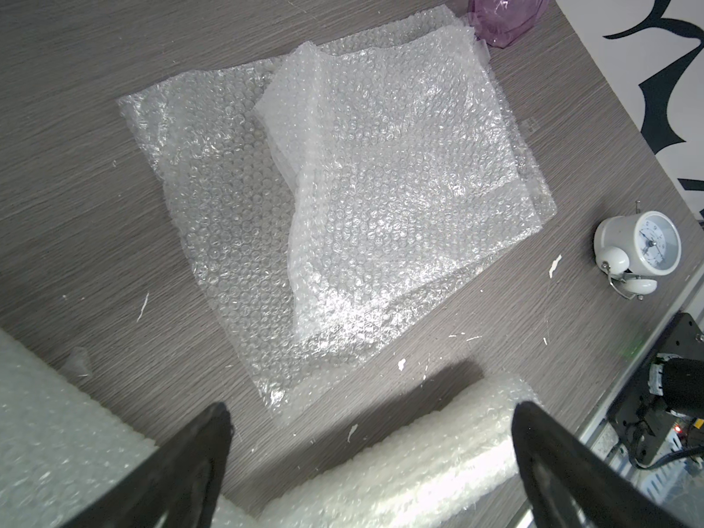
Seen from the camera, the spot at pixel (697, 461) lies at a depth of 36 centimeters.
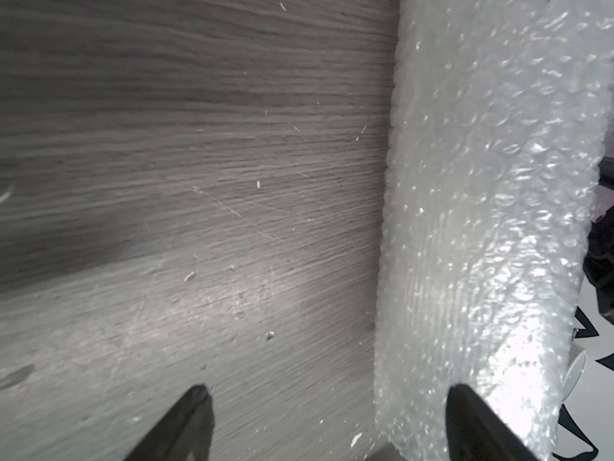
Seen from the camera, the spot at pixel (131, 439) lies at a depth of 14 centimeters.
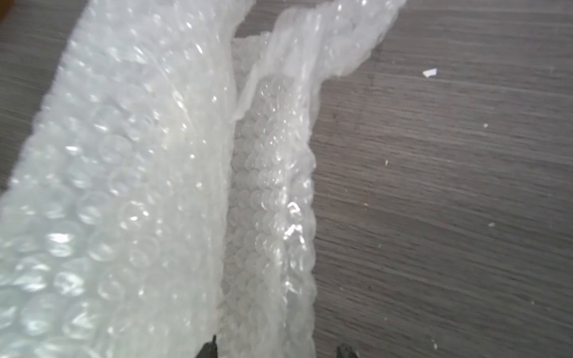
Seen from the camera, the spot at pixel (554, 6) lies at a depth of 15 centimeters.
